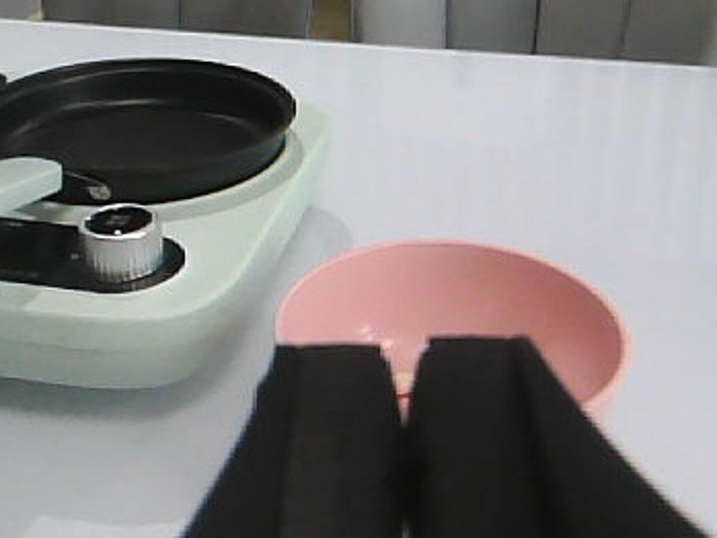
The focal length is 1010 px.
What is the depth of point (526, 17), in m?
1.352
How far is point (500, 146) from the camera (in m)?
0.708
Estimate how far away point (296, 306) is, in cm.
39.5
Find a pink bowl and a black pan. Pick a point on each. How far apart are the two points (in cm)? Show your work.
Pink bowl: at (393, 296), depth ≈ 42.8 cm
Black pan: at (142, 128), depth ≈ 56.3 cm
Difference in the image plane ≈ 15.6 cm
Depth difference = 56.3 - 42.8 = 13.5 cm
Distance = √(difference in the image plane² + depth difference²) = √(15.6² + 13.5²) = 20.6 cm
